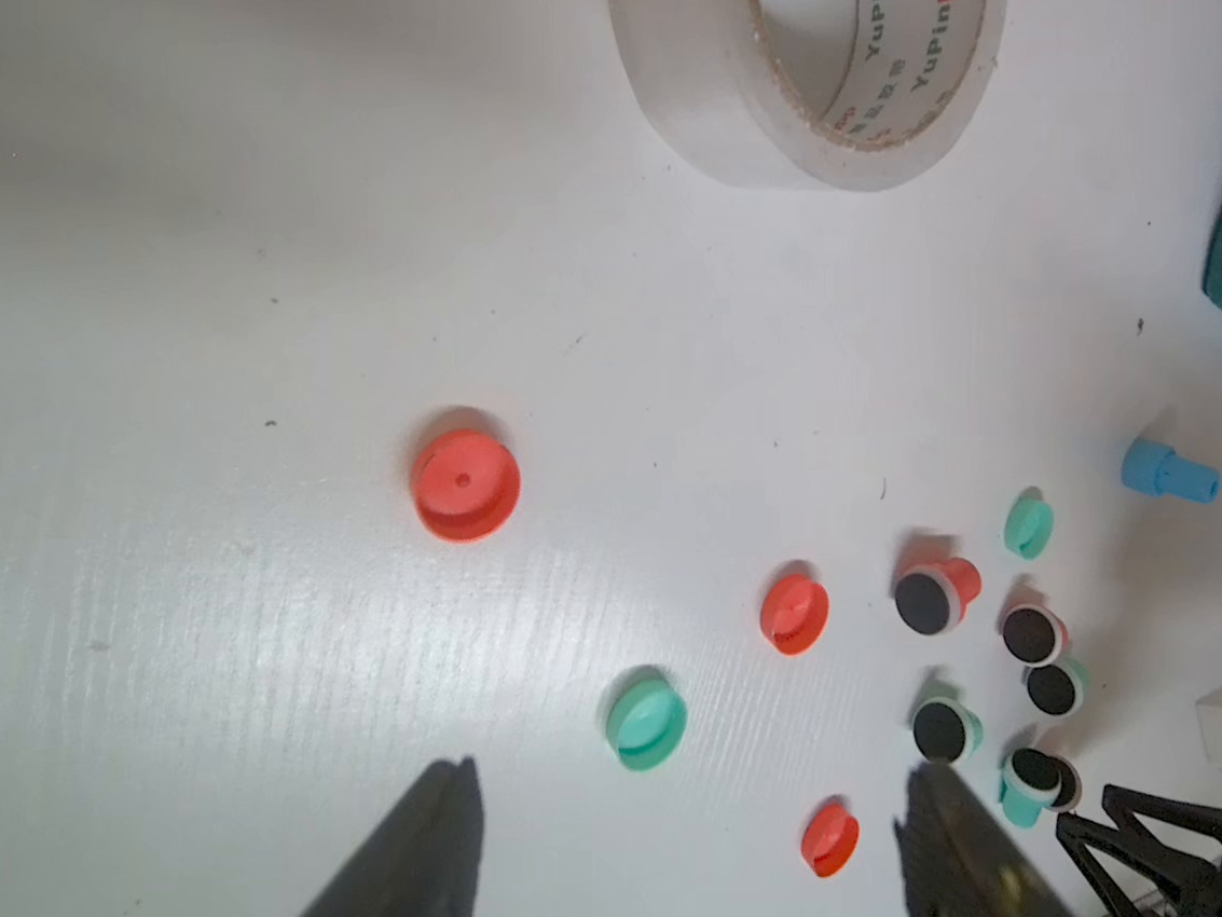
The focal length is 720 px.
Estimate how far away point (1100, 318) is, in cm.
33.6
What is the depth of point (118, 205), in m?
0.139
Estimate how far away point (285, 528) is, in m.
0.167
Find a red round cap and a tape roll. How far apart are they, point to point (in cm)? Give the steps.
Red round cap: pixel (469, 480), depth ≈ 18.6 cm
Tape roll: pixel (907, 35), depth ≈ 20.8 cm
Difference in the image plane ≈ 16.8 cm
Depth difference = 20.8 − 18.6 = 2.2 cm
Straight-line distance = √(difference in the image plane² + depth difference²) = √(16.8² + 2.2²) = 16.9 cm
